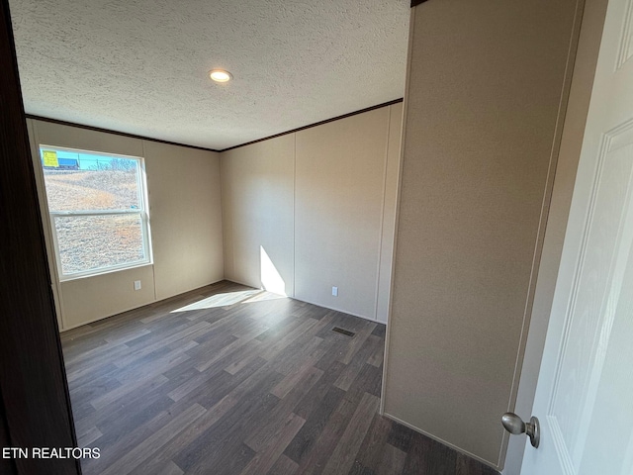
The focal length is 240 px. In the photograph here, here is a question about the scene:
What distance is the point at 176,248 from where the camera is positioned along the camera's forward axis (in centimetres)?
379

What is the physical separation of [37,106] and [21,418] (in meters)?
2.96

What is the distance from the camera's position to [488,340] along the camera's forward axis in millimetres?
1290

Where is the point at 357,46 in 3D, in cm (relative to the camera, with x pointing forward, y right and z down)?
(156, 27, -125)

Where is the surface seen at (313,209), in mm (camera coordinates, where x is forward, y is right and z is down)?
(3307, -48, -391)

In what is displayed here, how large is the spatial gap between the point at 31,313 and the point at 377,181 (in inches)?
108

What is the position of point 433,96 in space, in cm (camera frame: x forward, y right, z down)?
(128, 63, -75)

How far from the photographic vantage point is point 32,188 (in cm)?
53

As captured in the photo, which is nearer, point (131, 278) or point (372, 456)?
point (372, 456)

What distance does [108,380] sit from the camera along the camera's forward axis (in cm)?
203

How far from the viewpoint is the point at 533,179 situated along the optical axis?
3.68ft

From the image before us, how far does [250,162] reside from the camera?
388 centimetres

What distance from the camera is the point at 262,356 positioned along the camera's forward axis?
92.8 inches

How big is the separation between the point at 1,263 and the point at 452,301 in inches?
66.3

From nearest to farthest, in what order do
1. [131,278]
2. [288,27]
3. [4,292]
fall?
[4,292], [288,27], [131,278]

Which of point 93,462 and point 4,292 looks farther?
point 93,462

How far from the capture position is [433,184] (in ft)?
4.36

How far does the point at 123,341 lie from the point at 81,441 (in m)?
1.24

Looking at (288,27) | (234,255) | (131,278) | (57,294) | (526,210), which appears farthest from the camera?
(234,255)

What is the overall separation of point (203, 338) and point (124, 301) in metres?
1.50

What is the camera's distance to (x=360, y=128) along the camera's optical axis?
9.23ft

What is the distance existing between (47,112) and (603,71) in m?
3.81

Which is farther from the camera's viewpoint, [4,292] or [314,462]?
[314,462]
